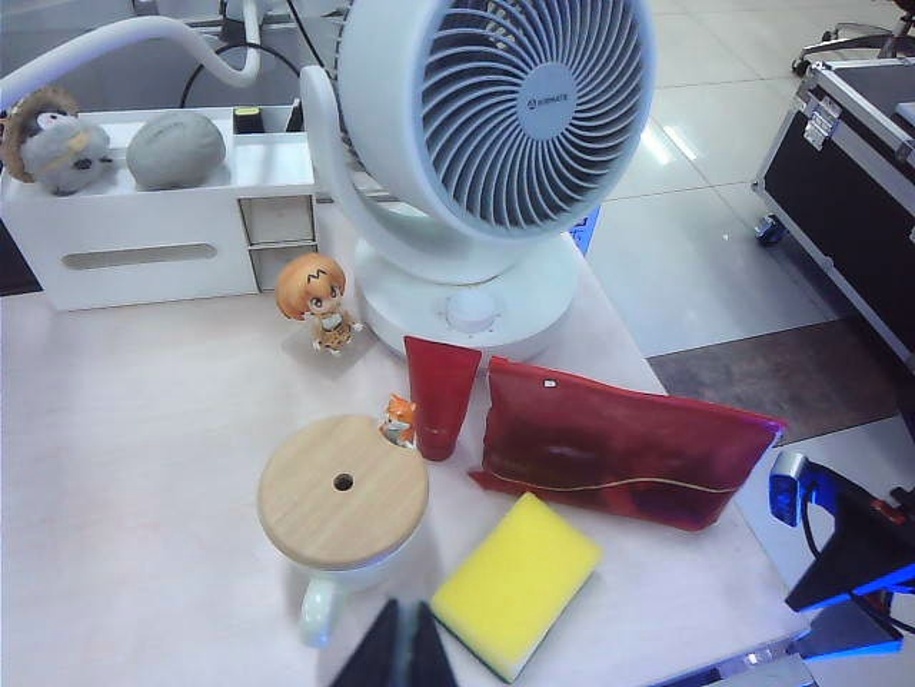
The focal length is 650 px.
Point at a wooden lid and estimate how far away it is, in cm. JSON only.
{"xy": [340, 494], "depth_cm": 39.9}
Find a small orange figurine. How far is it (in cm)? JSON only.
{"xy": [312, 279], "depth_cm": 50.1}
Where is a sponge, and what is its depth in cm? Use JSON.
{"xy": [501, 601], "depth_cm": 41.6}
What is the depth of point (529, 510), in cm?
45.9
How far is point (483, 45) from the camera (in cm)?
37.9
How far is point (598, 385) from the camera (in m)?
0.447
